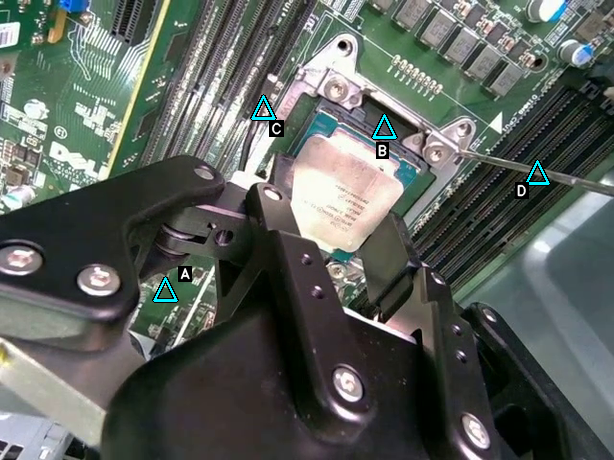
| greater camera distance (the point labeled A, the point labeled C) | point labeled A |
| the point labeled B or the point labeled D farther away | point labeled B |
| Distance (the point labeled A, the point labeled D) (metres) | 0.178 |
